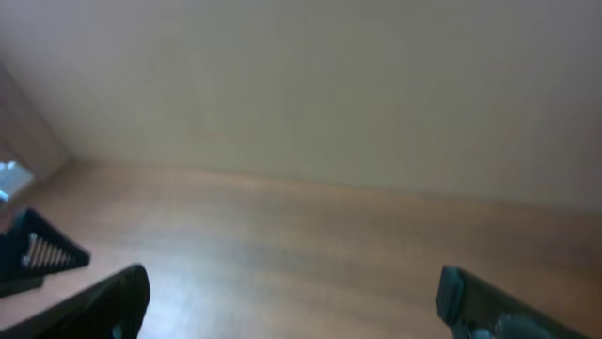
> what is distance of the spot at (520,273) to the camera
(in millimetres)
475 mm.
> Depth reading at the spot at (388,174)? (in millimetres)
627 mm.
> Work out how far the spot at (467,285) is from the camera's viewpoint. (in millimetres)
81 mm.
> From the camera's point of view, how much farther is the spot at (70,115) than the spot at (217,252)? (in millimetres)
229 mm.
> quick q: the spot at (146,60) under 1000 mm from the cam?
Yep.
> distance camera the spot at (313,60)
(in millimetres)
514 mm.
